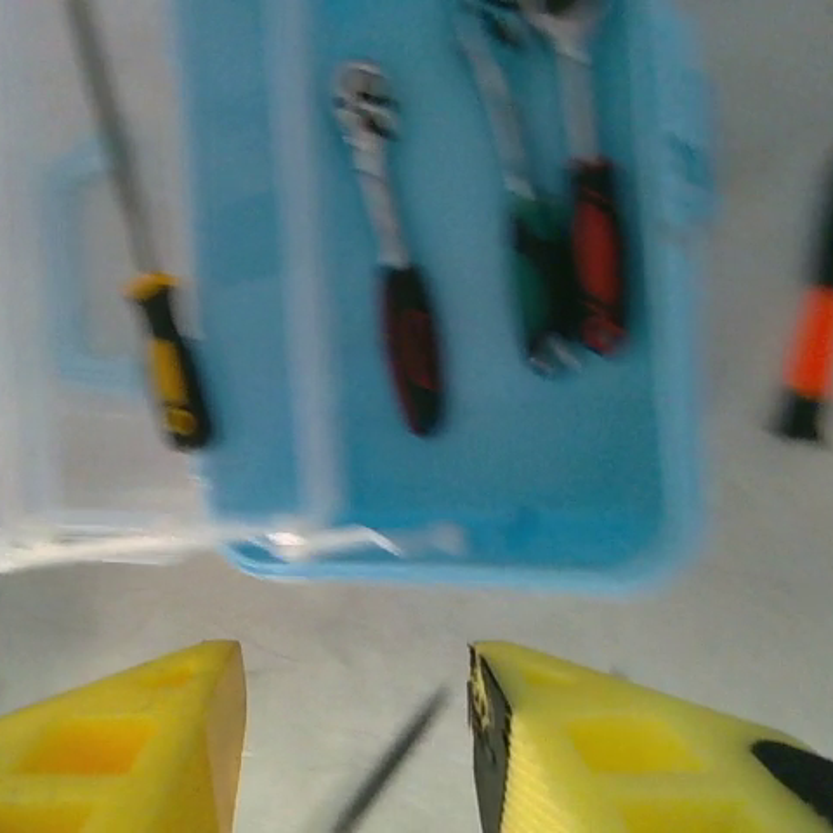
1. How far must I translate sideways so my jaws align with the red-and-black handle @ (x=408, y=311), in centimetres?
2.2 cm right
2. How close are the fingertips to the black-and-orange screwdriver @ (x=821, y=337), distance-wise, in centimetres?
~20.3 cm
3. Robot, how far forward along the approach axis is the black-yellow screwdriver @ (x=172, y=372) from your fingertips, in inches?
~5.4 in
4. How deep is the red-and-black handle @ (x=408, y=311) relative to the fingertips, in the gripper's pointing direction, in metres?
~0.182 m
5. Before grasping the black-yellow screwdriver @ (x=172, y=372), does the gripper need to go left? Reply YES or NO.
YES
